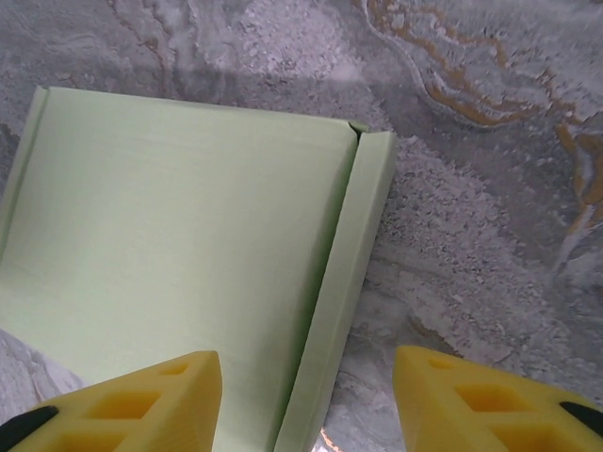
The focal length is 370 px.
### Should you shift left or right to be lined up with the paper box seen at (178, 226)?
Left

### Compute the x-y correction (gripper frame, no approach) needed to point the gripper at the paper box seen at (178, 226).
Left 1.6 inches, up 0.8 inches

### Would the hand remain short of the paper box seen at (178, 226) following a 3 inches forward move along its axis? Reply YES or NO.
NO

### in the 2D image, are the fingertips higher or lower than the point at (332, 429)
Higher

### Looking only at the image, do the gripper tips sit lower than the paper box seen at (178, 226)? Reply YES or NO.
YES

